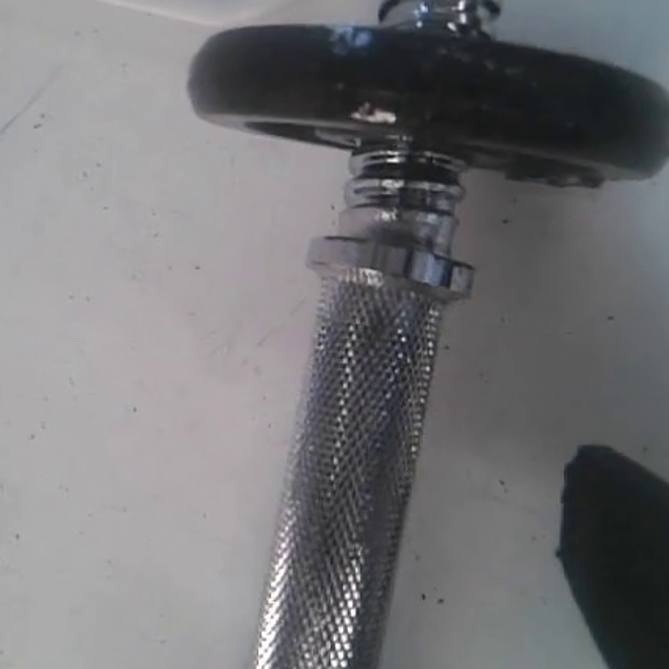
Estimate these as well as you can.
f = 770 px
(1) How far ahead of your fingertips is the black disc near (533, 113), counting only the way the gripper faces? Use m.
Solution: Something like 0.012 meters.
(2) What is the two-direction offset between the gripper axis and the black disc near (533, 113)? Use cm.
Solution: Move the gripper 3.7 centimeters to the right and 5.8 centimeters up.
